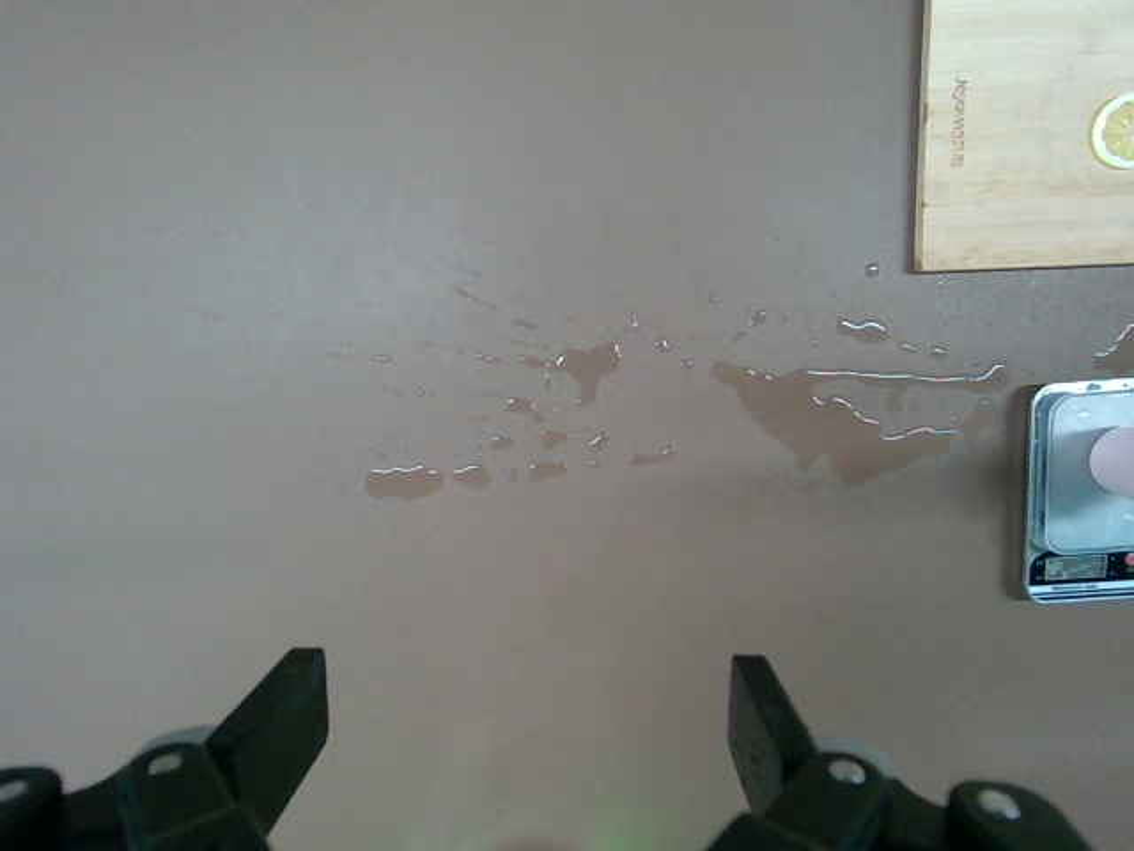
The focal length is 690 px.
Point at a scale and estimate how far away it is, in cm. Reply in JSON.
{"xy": [1081, 435], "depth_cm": 58.4}
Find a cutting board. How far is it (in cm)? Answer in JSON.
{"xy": [1017, 194], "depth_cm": 57.8}
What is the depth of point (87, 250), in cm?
60.5
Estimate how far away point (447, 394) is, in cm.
62.4
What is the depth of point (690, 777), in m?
0.687
